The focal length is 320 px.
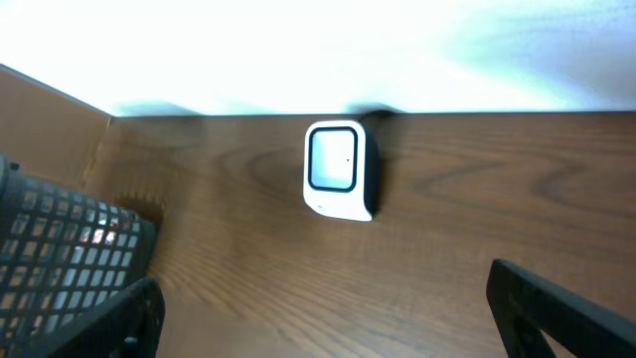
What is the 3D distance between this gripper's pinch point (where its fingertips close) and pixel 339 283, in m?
0.368

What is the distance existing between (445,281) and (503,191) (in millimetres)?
127

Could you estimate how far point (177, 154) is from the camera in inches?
28.77

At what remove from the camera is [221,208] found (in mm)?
607

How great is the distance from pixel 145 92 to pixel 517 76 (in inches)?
26.55

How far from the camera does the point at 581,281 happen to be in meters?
0.320

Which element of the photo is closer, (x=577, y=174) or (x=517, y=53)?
(x=517, y=53)

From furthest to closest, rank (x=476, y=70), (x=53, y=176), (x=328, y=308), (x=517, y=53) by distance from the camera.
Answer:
(x=53, y=176) → (x=328, y=308) → (x=476, y=70) → (x=517, y=53)

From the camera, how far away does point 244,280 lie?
1.724ft

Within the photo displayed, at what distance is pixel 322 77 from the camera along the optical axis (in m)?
0.443

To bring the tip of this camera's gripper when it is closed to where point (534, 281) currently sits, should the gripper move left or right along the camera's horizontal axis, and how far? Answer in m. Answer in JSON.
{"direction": "right", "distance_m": 0.052}

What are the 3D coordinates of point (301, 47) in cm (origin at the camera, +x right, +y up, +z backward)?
(-1.6, 15.8, -39.0)

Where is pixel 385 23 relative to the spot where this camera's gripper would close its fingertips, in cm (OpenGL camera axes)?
(6.9, 18.6, -22.1)

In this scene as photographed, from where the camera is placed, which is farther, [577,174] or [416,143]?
[416,143]

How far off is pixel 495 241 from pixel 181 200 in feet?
1.885

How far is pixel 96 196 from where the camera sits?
2.803ft

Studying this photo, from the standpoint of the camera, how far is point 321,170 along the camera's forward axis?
1.415ft

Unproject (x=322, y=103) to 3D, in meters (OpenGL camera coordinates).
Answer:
(0.012, 0.118, -0.519)

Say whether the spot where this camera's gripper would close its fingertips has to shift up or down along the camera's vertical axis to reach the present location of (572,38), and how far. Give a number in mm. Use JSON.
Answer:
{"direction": "up", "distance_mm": 155}

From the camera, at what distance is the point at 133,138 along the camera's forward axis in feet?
2.808

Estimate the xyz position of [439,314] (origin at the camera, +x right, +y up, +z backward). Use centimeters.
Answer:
(14.5, -16.0, -37.3)

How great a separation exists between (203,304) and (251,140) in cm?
30.6

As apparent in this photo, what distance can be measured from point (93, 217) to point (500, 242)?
0.631 metres

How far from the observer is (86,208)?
55.2 cm

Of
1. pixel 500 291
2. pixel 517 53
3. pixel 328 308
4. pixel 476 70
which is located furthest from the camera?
pixel 328 308

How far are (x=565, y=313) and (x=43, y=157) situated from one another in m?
1.075

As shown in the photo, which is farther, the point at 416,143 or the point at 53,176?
the point at 53,176
